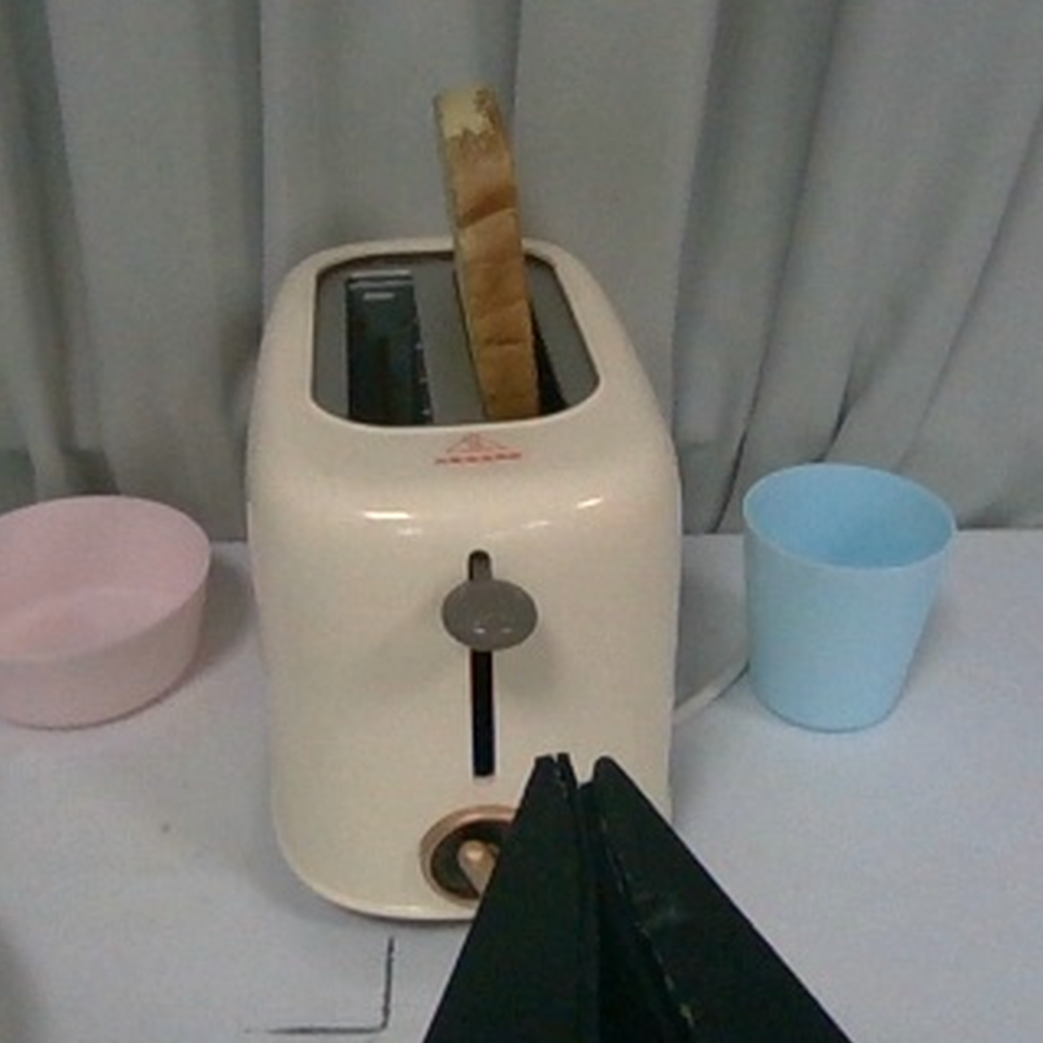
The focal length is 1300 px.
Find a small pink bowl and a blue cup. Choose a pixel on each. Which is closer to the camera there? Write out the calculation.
Small pink bowl: pixel (66, 604), depth ≈ 55.9 cm
Blue cup: pixel (813, 614), depth ≈ 45.2 cm
Comparison: 45.2 < 55.9
Closer to the camera: blue cup
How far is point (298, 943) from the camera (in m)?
0.403
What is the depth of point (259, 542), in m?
0.363
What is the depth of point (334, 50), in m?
0.462
